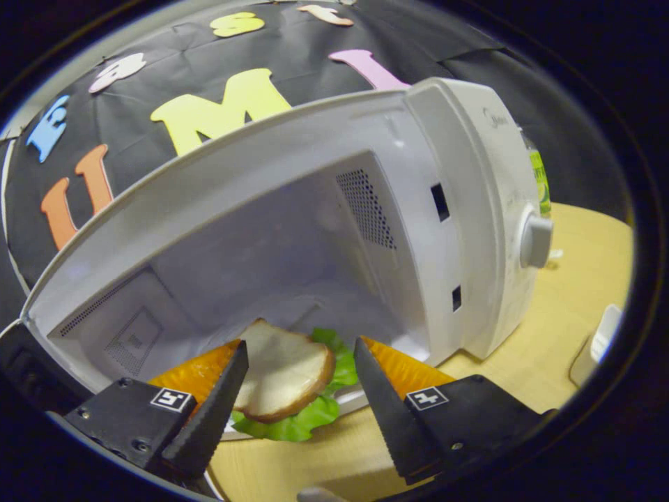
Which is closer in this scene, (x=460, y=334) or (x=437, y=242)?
(x=437, y=242)

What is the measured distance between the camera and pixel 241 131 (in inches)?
2.44

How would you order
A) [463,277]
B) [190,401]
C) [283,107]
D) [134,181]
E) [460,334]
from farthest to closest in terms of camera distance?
[283,107]
[134,181]
[460,334]
[463,277]
[190,401]

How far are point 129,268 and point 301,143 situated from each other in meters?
0.09

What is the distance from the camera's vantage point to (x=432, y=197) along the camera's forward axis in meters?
0.11

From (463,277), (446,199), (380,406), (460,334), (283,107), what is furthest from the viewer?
(283,107)

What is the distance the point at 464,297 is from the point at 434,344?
1.89 inches

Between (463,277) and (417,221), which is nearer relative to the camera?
(417,221)

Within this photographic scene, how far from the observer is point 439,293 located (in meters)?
0.13

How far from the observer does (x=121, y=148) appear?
0.929 ft

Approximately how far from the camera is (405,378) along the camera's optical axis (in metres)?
0.09

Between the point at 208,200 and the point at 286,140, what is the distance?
36 mm

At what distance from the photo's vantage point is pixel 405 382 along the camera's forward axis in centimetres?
8.7

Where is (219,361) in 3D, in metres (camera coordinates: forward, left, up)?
(0.098, 0.061, -0.071)

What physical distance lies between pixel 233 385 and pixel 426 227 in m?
0.14

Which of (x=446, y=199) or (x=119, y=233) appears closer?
(x=119, y=233)

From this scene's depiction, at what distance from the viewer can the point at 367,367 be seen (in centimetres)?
11.6

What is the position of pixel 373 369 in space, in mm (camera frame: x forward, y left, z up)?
(107, -25, -73)

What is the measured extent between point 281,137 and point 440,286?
0.415 feet

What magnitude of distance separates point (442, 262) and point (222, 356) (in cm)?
14.4

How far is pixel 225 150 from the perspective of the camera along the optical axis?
62 mm

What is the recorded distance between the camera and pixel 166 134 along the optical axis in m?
0.35

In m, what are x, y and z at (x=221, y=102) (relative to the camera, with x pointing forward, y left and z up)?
(0.386, 0.257, 0.434)
